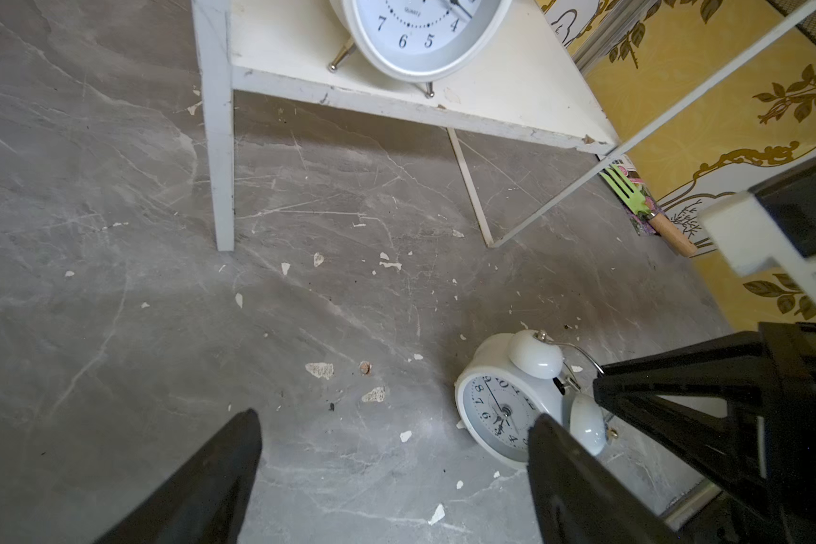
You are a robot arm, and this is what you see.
**Question:** Would the gripper still be short of the clock at (506, 388) after advancing 20 cm in the direction it points?
Options: No | Yes
**Answer:** No

**Question:** Left or right of the gripper: the clock at (506, 388)?
Options: right | left
**Answer:** right

